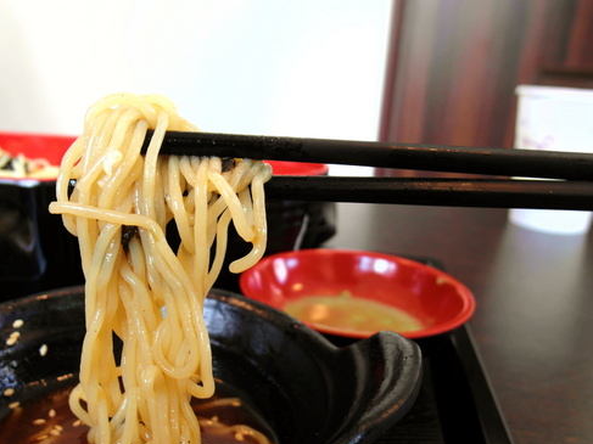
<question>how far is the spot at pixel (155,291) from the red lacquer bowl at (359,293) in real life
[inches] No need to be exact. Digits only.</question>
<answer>6</answer>
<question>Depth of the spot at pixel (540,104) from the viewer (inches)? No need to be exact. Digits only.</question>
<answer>18</answer>
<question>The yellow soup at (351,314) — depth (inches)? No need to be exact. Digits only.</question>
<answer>14</answer>
